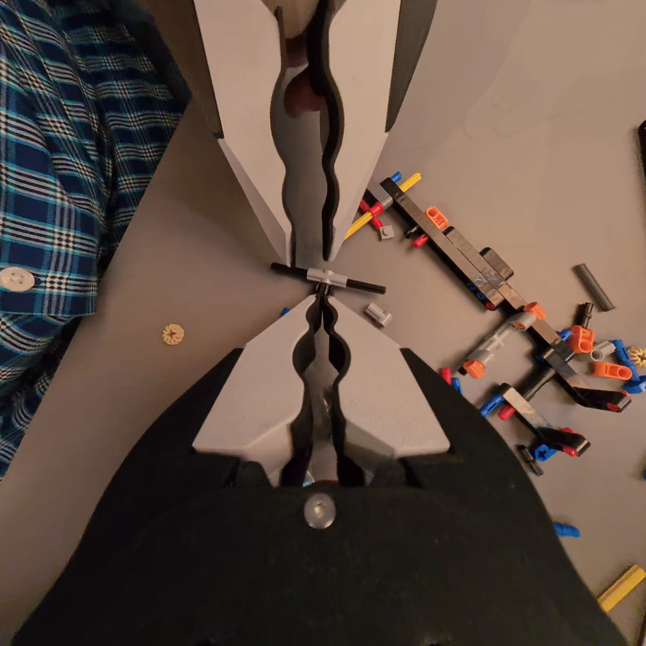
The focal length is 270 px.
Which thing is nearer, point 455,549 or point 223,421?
point 455,549

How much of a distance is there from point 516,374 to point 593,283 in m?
0.070

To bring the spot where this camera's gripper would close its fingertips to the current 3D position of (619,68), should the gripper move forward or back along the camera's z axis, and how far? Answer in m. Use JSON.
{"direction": "forward", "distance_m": 0.029}

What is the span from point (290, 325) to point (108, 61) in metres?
0.243

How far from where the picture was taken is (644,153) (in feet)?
0.562

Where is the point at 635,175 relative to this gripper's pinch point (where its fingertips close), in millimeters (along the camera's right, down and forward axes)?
(198, -79, 20)

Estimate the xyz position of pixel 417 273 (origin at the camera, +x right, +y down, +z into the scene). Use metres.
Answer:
(0.059, -0.031, 0.169)

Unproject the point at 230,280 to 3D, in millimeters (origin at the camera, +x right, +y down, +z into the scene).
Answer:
(-58, -27, 172)

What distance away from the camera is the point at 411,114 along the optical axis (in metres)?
0.182

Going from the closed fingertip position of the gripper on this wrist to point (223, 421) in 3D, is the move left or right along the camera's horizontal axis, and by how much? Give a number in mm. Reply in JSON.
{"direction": "left", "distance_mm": 26}

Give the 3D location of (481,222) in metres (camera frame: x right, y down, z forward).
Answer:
(0.101, -0.064, 0.172)

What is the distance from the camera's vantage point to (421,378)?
0.273 ft

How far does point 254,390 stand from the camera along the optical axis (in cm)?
7.8

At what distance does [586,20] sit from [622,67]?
0.137 feet

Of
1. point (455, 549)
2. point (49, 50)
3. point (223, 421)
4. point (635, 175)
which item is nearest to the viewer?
point (455, 549)

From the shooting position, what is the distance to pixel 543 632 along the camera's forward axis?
0.037m

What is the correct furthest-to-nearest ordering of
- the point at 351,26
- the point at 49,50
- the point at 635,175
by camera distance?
1. the point at 635,175
2. the point at 49,50
3. the point at 351,26

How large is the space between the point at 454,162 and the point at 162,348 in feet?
0.726

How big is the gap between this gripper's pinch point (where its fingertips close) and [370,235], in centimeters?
5.5

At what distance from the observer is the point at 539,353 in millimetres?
156

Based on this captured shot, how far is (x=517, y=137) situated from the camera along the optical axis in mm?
178

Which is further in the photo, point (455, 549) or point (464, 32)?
point (464, 32)

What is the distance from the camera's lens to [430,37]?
0.189 metres

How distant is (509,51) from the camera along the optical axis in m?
0.185

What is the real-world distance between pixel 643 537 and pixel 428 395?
18.5cm

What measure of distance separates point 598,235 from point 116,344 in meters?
0.306

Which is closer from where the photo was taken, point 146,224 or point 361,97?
point 361,97
